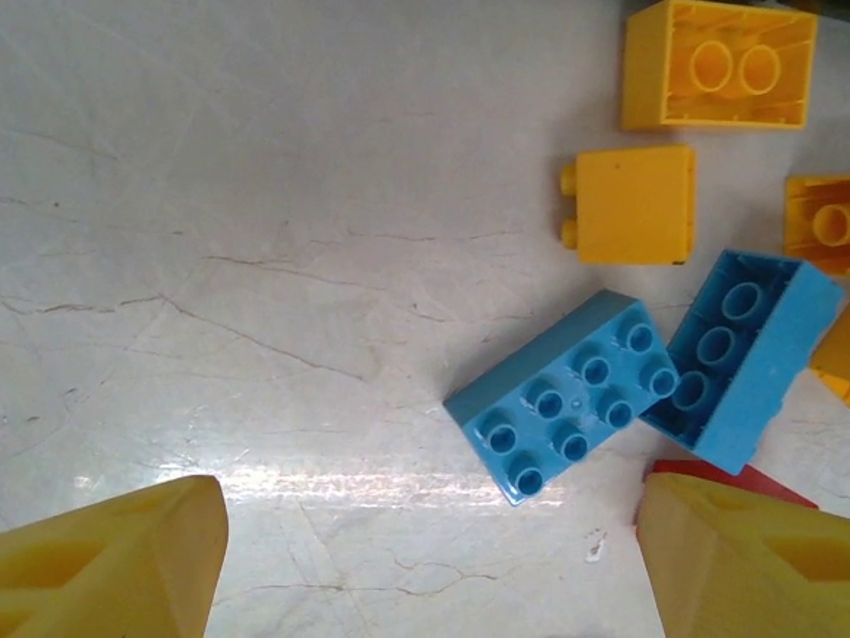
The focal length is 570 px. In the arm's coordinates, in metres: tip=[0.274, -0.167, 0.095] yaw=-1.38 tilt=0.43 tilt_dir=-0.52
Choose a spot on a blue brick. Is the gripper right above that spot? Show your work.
Blue brick: pixel (566, 398)
Spot straight below the gripper: (353, 379)
Gap right in the picture: about 0.058 m
Gap up in the picture: about -0.006 m
Picture right, in the arm's axes = (cos(yaw), sin(yaw)) = (cos(-1.38), sin(-1.38)) = (0.190, -0.982)
Picture up, in the arm's axes = (-sin(yaw), cos(yaw)) = (0.982, 0.190)
Move = gap right * picture right + gap up * picture up = 0.058 * (0.190, -0.982) + (-0.006) * (0.982, 0.190) = (0.005, -0.058) m
New position = tip + move = (0.274, -0.167) + (0.005, -0.058) = (0.279, -0.225) m
Distance to move = sqrt(0.005^2 + (-0.058)^2) = 0.058 m
Lined up (within 0.02 m)? 0.058 >= 0.02, so no
